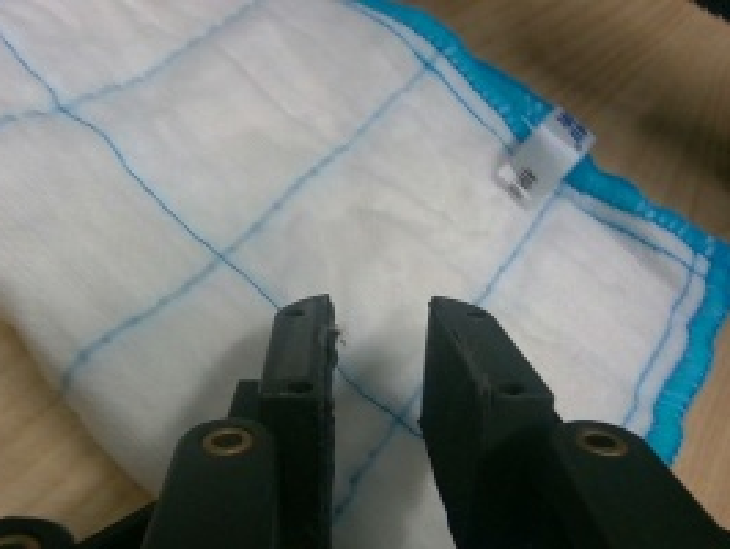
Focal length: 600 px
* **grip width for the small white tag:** 1.3 cm
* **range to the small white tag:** 14.5 cm
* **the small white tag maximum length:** 2.3 cm
